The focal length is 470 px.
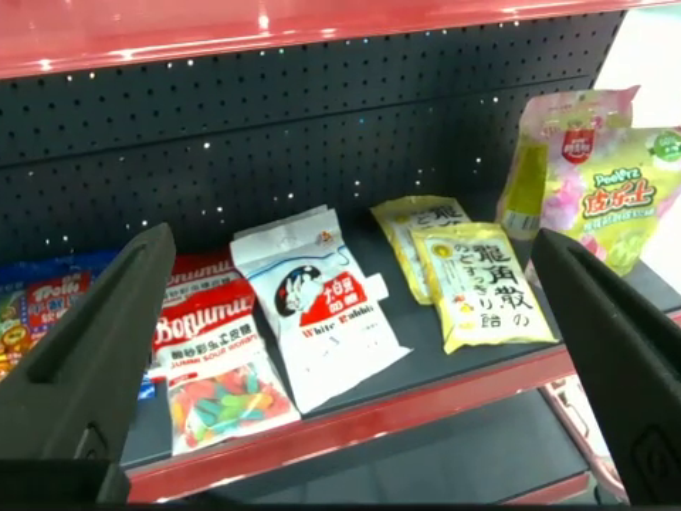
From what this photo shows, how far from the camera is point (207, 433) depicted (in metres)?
0.448

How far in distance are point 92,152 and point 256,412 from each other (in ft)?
1.119

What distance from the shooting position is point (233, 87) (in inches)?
20.51

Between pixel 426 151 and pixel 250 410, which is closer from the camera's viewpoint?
pixel 250 410

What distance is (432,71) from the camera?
1.949ft

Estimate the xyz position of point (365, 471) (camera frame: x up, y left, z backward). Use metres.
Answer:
(-0.387, -0.044, -0.822)

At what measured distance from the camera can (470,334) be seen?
0.533 meters

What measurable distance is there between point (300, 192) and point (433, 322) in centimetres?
25.1

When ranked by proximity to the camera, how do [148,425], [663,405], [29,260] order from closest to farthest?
[663,405]
[148,425]
[29,260]

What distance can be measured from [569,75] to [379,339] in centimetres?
47.2

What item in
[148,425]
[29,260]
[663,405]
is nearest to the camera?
[663,405]

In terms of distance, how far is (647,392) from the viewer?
0.085m

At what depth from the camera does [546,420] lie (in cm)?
90.4

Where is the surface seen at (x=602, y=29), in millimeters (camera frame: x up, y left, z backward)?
(304, -351, -637)

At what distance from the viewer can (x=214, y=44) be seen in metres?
0.175

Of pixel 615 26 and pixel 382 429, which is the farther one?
pixel 615 26

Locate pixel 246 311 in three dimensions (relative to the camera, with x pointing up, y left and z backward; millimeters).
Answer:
(-61, 102, -499)

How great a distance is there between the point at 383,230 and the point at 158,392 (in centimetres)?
36.1

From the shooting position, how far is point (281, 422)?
0.465m

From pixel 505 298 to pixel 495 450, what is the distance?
0.437 m

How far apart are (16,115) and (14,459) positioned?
522 millimetres

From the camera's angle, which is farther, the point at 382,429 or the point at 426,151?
the point at 426,151

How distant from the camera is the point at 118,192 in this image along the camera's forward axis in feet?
1.810
